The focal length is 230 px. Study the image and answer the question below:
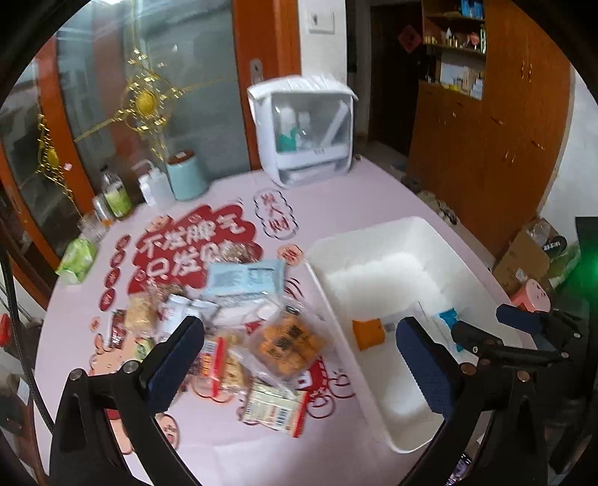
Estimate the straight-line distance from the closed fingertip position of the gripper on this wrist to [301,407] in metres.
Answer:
0.21

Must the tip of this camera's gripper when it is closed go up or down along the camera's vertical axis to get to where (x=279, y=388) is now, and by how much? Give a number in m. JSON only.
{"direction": "down", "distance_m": 0.145}

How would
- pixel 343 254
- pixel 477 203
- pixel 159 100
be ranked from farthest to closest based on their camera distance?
pixel 477 203
pixel 159 100
pixel 343 254

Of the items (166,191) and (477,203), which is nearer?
(166,191)

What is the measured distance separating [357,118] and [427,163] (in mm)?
1539

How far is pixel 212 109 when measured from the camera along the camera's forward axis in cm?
58.2

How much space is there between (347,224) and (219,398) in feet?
1.43

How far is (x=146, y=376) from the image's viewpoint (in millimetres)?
61

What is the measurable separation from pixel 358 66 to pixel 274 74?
2722 mm

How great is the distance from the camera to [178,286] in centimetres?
39.1

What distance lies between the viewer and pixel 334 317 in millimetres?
265

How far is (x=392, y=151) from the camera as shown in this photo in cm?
270.2

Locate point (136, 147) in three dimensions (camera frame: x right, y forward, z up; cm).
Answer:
(-52.5, 55.6, 34.6)

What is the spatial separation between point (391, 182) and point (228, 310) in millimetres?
596

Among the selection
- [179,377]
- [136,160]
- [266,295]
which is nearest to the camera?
[179,377]

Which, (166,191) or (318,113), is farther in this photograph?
(166,191)

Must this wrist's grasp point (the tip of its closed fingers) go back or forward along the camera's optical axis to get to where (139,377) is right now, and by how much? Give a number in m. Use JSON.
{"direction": "back", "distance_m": 0.071}

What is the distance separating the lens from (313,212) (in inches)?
21.90

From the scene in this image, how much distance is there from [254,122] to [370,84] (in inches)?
114.66

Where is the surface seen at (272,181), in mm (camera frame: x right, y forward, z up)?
(-76, 673, 217)

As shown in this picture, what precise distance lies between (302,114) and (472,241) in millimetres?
1711

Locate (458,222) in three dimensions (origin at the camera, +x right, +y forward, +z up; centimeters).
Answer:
(137.2, 160.5, 26.4)

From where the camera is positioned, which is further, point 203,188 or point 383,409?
point 203,188

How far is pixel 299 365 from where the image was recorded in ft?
0.91

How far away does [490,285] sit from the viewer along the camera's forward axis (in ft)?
1.19

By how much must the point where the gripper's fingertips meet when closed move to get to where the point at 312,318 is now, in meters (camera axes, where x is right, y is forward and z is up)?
(0.023, 0.194, -0.059)

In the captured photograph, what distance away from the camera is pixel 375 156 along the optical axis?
8.403 ft
